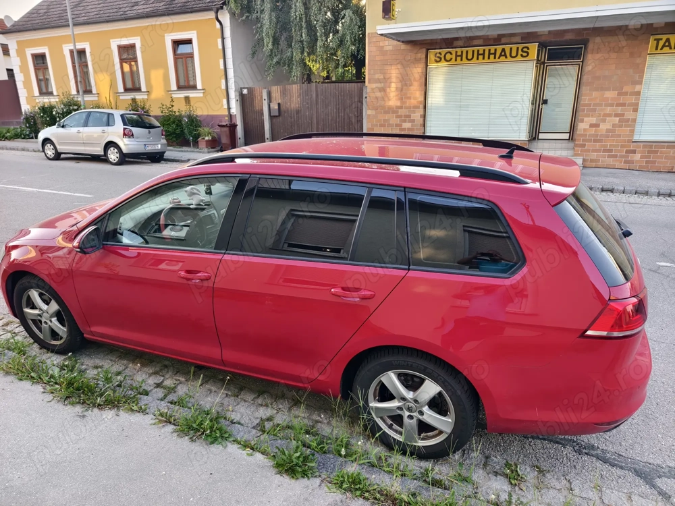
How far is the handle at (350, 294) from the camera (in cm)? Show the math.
Edge pixels: (330, 291), (375, 294)
Physical span ≈ 20.7 cm
Span in the image = √((375 − 330)² + (294 − 291)²) = 45 px
Focal length ≈ 450 px
Distance from the camera = focal length × physical span / span in the image = 450 × 20.7 / 45 = 207.0 cm
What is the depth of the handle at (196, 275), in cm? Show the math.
Edge pixels: (177, 273), (211, 277)
Physical span ≈ 18.5 cm
Span in the image = √((211 − 177)² + (277 − 273)²) = 34 px
Distance from the camera = focal length × physical span / span in the image = 450 × 18.5 / 34 = 244.9 cm
